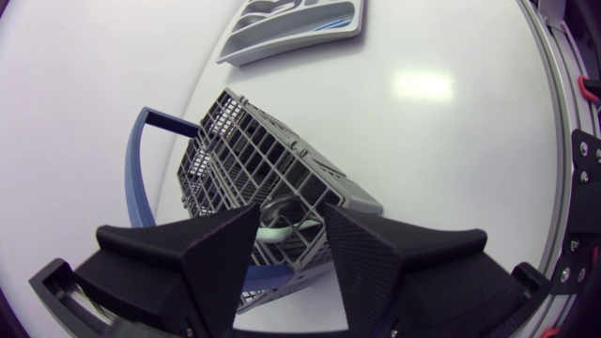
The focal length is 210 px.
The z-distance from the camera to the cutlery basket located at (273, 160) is 173 millimeters.
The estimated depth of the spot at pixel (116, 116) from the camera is 479 millimeters.
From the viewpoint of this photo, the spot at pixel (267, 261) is 144 millimeters away.
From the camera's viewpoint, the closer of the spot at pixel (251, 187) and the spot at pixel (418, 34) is the spot at pixel (251, 187).
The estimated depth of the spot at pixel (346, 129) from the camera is 272 millimeters.
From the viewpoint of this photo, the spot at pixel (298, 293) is 241 millimeters away.
